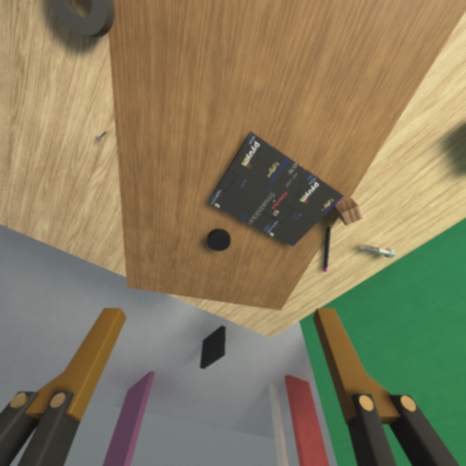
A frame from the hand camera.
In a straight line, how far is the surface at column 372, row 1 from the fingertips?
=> roughly 37.3 centimetres
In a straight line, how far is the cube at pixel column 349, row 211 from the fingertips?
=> roughly 34.2 centimetres
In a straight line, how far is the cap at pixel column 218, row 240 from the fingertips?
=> roughly 31.9 centimetres
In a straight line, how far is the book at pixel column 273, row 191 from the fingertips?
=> roughly 29.3 centimetres
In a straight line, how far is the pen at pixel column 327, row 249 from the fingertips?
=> roughly 39.5 centimetres
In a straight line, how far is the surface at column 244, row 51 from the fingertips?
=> roughly 31.5 centimetres
